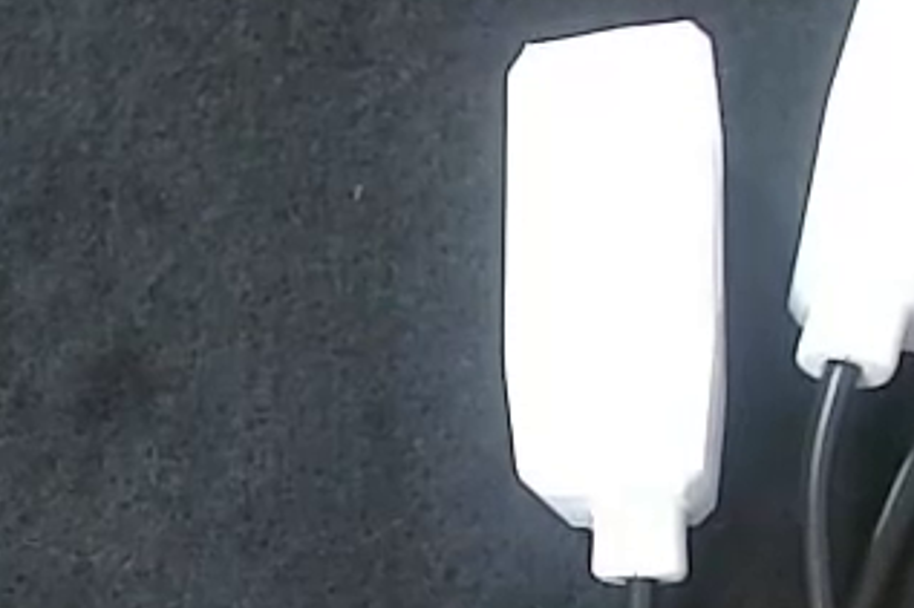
> Before I pick it up, is the white oblong socket at <615, 286> wider than 0.43 inches?
Yes.
> Tell me how long the white oblong socket at <615, 286> is, end to end. Measure in inches. Round it. Say it as you would aloud.
Two inches.
